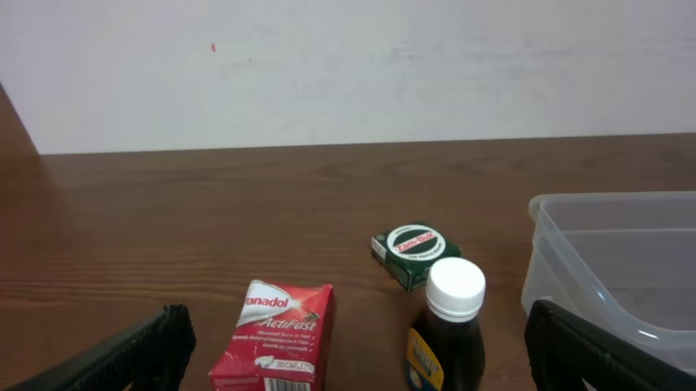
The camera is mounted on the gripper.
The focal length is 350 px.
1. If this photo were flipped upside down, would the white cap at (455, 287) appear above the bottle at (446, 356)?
no
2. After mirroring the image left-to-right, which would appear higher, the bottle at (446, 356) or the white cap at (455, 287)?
the white cap
